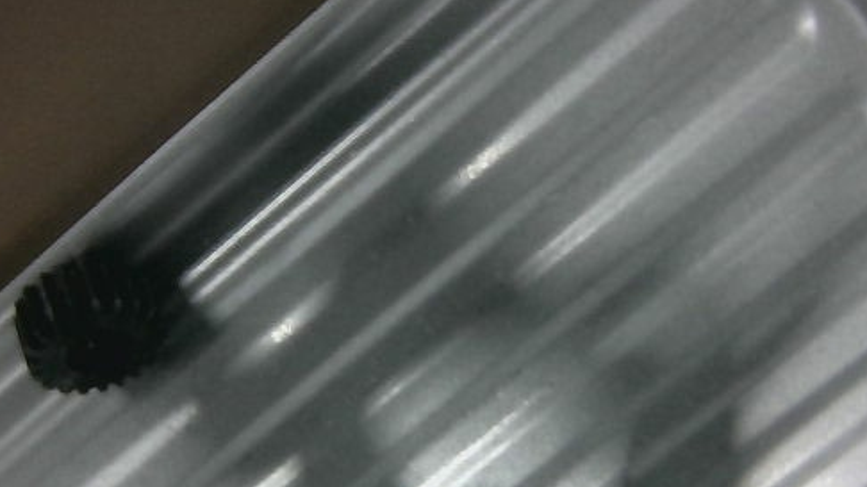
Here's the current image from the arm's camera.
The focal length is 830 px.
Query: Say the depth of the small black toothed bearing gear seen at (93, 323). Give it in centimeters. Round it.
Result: 13 cm
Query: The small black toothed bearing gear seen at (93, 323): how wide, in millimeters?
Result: 26 mm
